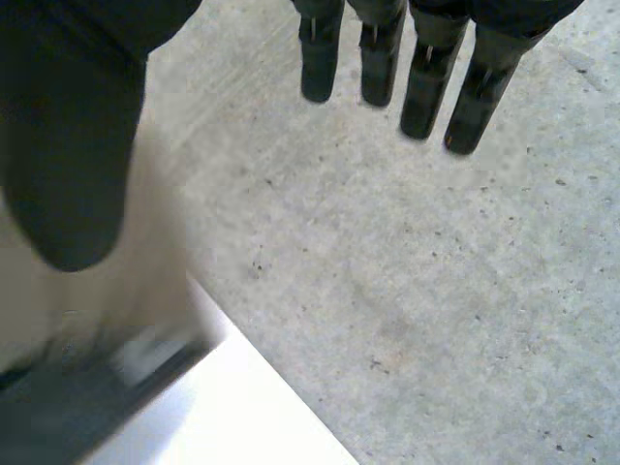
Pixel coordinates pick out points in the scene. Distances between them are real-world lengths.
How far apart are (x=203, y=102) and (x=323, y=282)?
0.30m

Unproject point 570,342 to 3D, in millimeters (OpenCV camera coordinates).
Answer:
(338, 145, 484)

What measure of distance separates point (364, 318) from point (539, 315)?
224mm

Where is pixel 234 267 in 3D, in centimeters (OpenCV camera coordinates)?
(-9.9, 5.3, 52.8)

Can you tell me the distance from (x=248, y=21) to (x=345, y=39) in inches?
5.46

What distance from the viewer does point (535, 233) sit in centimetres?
49.0

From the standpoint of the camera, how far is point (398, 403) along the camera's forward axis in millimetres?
504

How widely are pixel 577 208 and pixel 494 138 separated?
13.9 centimetres

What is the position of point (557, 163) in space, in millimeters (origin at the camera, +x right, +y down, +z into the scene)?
(325, -85, 489)

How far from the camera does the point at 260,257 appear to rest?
1.721 feet

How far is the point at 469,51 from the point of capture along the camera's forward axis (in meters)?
0.50

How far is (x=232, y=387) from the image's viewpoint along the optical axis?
420 mm

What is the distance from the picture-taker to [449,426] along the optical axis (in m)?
0.50

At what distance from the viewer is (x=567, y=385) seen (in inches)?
19.05

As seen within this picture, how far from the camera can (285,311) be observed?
1.706 feet

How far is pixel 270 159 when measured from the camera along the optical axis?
0.53 m

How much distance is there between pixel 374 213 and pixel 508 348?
24.6 centimetres

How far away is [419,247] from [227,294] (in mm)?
269
